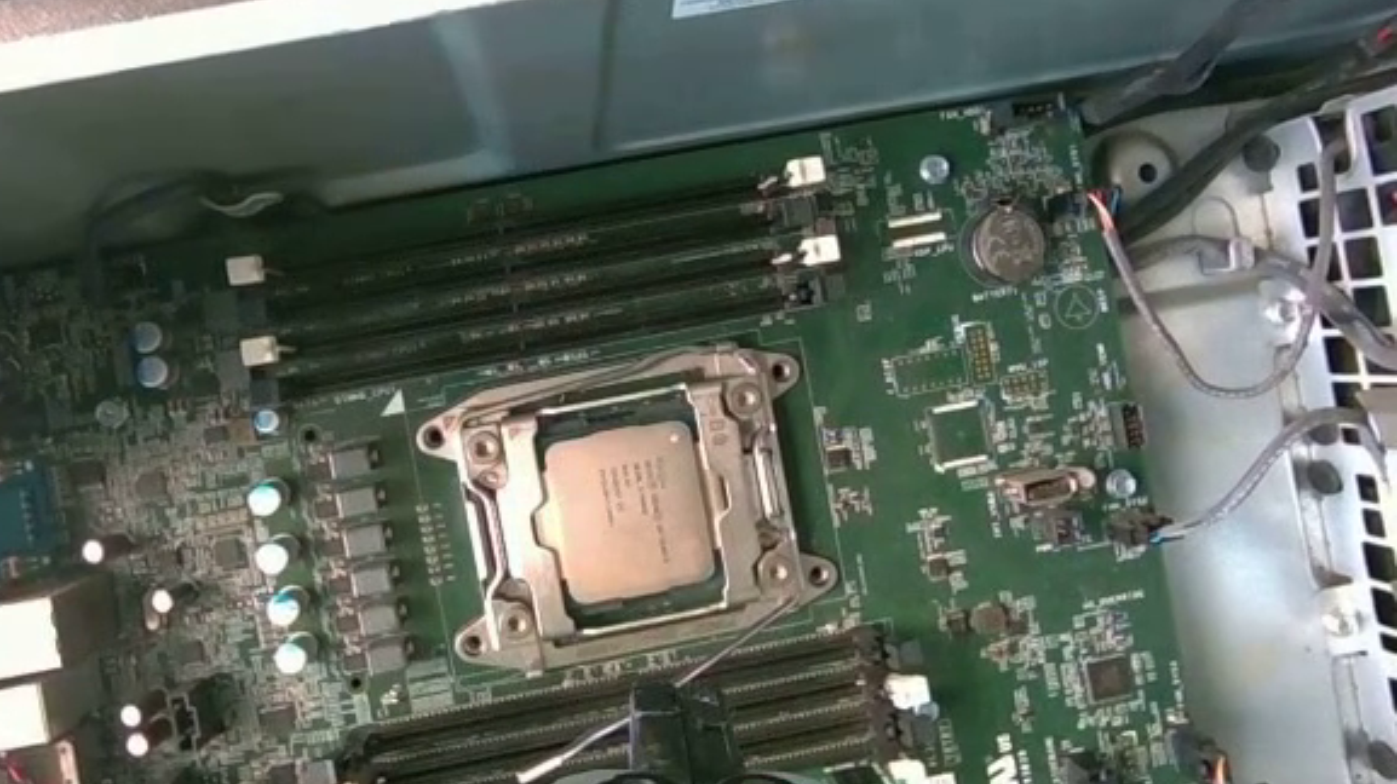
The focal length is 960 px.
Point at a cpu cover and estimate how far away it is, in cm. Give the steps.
Pixel: (483, 528)
Endpoints: (470, 537), (785, 480)
Apparent span = √((785 - 470)² + (537 - 480)²) = 320 px
True span ≈ 8.3 cm
Depth = focal length × true span / apparent span = 960 × 8.3 / 320 = 24.9 cm
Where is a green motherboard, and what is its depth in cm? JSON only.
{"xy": [986, 555], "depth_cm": 25.9}
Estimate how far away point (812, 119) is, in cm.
25.5
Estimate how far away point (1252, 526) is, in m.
0.279
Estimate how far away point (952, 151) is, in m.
0.262
